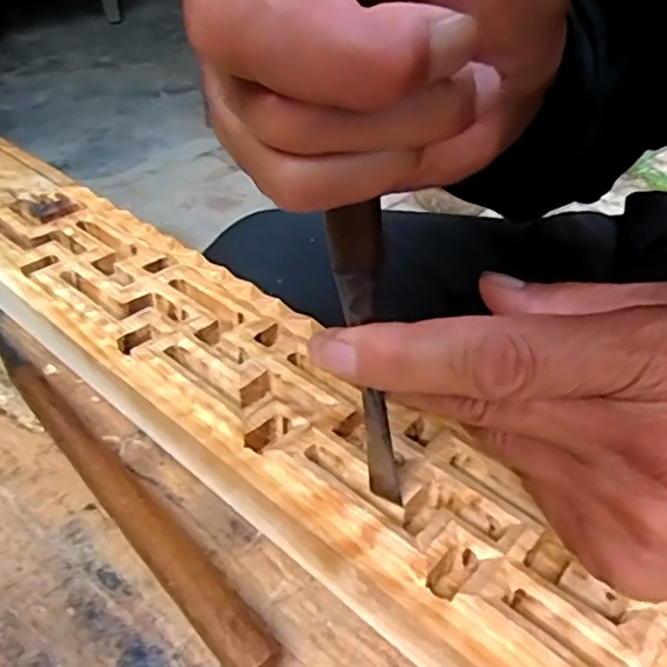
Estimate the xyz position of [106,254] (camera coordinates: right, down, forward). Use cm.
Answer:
(-11.8, -4.2, 34.7)

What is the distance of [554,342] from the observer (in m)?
0.174

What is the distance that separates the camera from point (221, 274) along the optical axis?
1.100ft

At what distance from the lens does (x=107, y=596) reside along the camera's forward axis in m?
0.235

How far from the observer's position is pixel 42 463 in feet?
0.906

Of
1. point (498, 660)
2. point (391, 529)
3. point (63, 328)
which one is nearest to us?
point (498, 660)

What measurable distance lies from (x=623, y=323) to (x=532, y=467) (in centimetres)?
5.6

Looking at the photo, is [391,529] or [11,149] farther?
[11,149]

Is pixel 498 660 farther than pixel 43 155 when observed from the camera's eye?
No

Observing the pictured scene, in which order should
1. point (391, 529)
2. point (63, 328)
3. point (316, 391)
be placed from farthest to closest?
point (63, 328) > point (316, 391) > point (391, 529)

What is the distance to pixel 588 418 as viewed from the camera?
179 millimetres

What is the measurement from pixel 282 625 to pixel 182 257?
0.188 m

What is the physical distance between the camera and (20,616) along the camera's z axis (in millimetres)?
230

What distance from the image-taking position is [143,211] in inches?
53.71

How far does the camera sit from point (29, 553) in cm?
24.6

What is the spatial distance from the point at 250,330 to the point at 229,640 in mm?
130

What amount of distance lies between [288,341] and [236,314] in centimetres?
3.1

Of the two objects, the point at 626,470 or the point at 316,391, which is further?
the point at 316,391

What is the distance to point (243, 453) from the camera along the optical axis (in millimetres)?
256

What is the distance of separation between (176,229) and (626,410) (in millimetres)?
1235

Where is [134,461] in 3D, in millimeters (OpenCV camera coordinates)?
(-81, 52, 280)

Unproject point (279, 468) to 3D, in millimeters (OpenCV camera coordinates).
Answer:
(-19, 48, 247)

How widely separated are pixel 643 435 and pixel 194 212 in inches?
51.13
